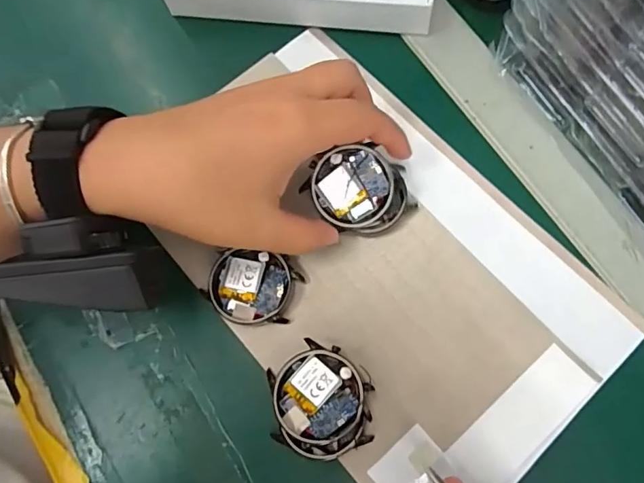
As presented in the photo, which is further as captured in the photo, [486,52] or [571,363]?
[486,52]

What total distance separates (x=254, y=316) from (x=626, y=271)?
0.21 metres

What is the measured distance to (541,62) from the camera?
27.4 cm

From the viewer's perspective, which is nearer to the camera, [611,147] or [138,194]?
[138,194]

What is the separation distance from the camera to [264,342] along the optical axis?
271 millimetres

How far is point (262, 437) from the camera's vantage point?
340 millimetres

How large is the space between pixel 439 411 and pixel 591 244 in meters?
0.13

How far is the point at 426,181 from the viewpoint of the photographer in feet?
0.96

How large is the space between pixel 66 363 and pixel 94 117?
5.50 inches

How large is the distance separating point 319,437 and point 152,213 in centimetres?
13.4

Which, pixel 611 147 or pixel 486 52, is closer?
pixel 611 147

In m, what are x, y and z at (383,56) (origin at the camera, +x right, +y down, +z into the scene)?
(0.042, -0.122, 0.321)

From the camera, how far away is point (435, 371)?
0.26 meters

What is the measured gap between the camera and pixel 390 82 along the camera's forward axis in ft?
1.03

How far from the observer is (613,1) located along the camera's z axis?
0.725ft

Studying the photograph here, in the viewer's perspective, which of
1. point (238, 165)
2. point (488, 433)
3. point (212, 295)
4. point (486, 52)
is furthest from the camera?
point (486, 52)

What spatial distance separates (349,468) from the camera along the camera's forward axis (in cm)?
24.9

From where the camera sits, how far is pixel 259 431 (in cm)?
34.1

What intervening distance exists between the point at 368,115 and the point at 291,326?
0.12m

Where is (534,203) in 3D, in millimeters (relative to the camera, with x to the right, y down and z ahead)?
(129, -23, 282)

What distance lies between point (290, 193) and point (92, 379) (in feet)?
0.48

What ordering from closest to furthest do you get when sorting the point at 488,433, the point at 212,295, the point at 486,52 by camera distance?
the point at 488,433 → the point at 212,295 → the point at 486,52

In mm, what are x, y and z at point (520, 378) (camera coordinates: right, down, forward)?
(108, 74, 252)
